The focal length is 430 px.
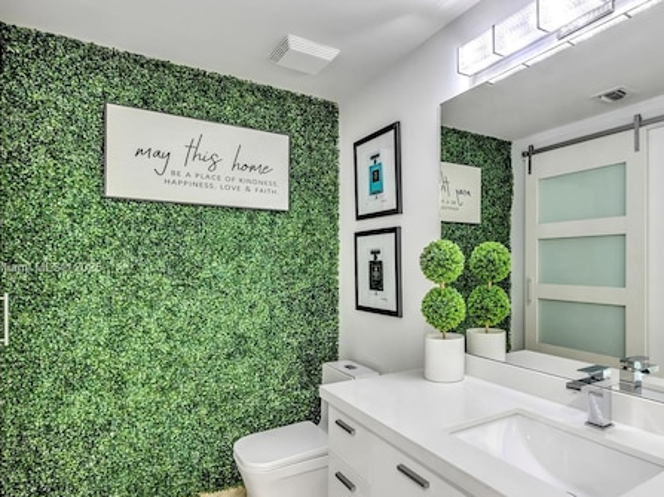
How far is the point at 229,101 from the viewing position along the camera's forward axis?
2.53 m

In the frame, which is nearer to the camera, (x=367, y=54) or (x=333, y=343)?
(x=367, y=54)

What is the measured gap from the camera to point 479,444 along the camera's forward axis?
1212 mm

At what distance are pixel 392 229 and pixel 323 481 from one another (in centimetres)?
134

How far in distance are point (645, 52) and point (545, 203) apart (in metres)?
0.52

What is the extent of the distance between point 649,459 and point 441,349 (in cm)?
82

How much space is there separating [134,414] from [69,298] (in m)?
0.64

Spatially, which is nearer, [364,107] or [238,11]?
[238,11]

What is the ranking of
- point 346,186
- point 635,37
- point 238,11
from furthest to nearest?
point 346,186 → point 238,11 → point 635,37

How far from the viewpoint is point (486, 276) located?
1671 mm

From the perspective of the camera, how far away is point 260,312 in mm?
2544

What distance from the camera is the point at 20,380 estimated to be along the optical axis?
2065 mm

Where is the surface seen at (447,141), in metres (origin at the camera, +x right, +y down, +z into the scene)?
(0.52, -0.47, 1.87)

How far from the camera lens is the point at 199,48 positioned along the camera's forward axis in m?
2.24

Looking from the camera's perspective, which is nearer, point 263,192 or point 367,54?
point 367,54

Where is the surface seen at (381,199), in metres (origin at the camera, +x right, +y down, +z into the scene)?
(0.28, -0.26, 2.31)

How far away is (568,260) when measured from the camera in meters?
1.35

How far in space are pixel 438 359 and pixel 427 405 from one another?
12.2 inches

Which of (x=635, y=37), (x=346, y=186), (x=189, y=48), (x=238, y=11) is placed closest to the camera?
(x=635, y=37)

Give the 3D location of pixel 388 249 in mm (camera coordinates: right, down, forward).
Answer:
(308, 10, 2237)

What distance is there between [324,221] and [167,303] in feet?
3.33

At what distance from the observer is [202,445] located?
2.38 m

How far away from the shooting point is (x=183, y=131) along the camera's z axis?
7.89ft
